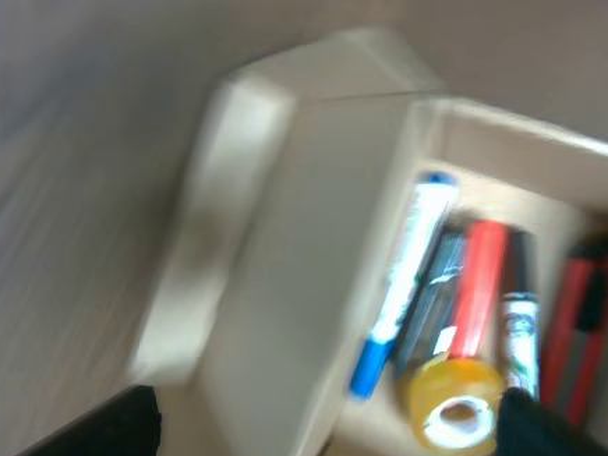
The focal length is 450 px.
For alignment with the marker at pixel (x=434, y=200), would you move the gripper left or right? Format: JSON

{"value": "right"}

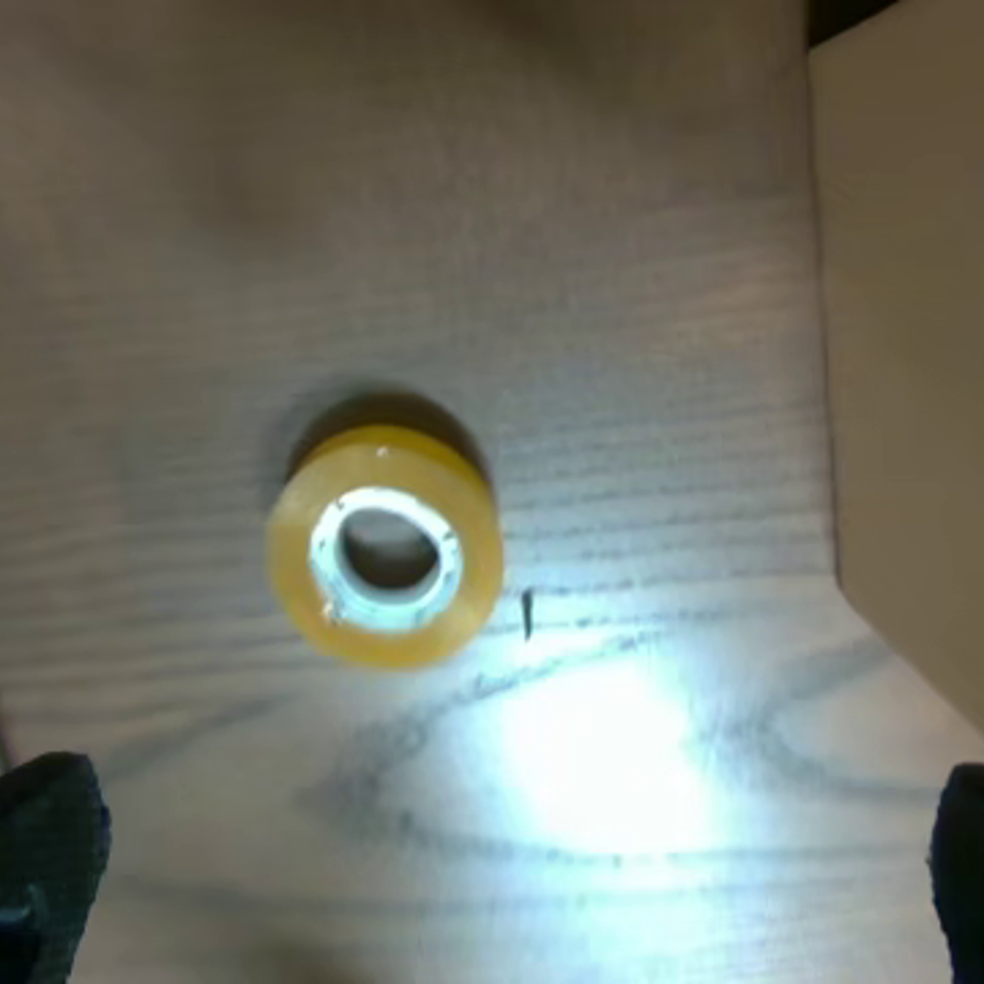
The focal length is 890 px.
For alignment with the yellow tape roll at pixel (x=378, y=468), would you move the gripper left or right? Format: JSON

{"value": "left"}

